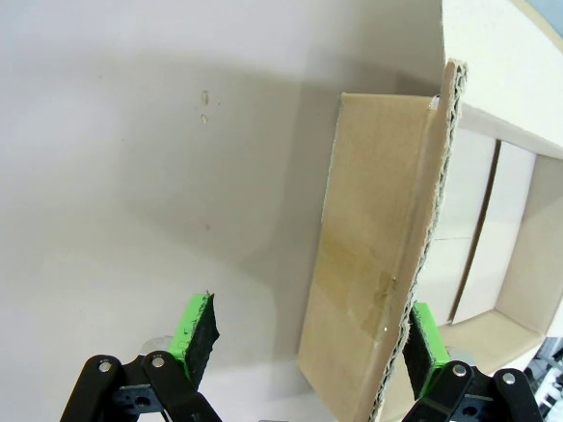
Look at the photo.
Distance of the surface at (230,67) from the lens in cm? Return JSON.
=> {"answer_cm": 22.9}
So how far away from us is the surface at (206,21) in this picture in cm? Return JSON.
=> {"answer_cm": 21.3}
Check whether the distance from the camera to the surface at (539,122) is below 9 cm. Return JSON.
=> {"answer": false}
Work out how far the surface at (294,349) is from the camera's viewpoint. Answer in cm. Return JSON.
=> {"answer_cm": 32.4}
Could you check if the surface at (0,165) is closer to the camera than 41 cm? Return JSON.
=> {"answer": true}
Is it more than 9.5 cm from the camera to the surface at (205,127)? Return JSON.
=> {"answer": true}
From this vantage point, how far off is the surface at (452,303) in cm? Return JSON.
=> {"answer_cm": 40.4}
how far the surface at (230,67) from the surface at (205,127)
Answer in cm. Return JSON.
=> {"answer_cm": 4.6}
